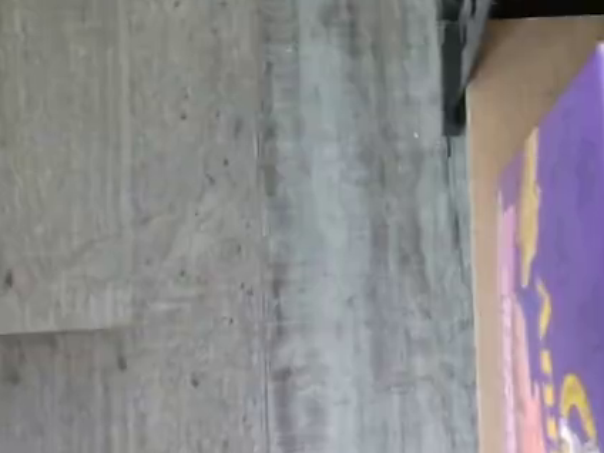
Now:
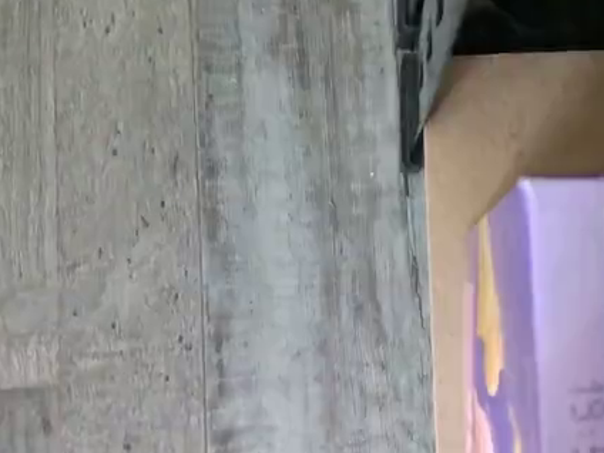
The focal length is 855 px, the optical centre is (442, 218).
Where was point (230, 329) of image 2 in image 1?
[287, 277]
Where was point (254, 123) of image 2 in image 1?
[309, 89]
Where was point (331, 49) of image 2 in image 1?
[379, 20]
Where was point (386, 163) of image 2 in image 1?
[430, 125]
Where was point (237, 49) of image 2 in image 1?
[293, 21]
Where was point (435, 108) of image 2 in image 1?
[476, 67]
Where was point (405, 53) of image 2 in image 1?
[447, 23]
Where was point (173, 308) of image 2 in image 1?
[236, 258]
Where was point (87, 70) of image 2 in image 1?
[158, 41]
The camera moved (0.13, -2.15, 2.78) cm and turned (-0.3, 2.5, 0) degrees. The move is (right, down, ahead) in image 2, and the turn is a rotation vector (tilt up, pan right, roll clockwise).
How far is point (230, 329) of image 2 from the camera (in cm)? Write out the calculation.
In image 1: (287, 277)
Lens distortion: small
Without the rotation = (287, 277) rotated by (0.3, -2.5, 0) degrees = (248, 273)
Disparity in y = 273 - 329 = -56 px
Pixels from centre = 273 - 218 = 55 px
Depth = (focal length * move down - pixels from centre * move ahead) / disparity = (855 * (-2.15) - 55 * 2.78) / (-56) = (-1838.25 - 152.9) / (-56) = -1991.15 / (-56) = 35.6 cm
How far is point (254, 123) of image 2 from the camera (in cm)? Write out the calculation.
In image 1: (309, 89)
Lens distortion: small
Without the rotation = (309, 89) rotated by (0.3, -2.5, 0) degrees = (270, 83)
Disparity in y = 83 - 123 = -40 px
Pixels from centre = 83 - 218 = -135 px
Depth = (focal length * move down - pixels from centre * move ahead) / disparity = (855 * (-2.15) - (-135) * 2.78) / (-40) = (-1838.25 - (-375.3)) / (-40) = -1462.95 / (-40) = 36.6 cm
